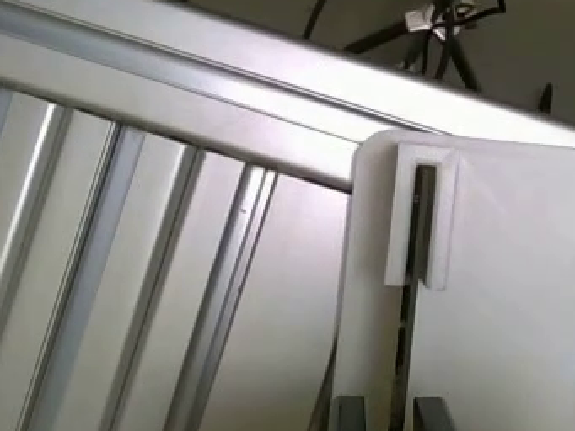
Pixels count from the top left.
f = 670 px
| depth diff pixel x=442, y=21 - pixel x=300, y=244 (inches) | 17.4 |
| pixel of the white holder | x=513, y=317 |
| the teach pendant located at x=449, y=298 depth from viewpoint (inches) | can't see any teach pendant |
| pixel of the ribbed aluminium table | x=59, y=317 |
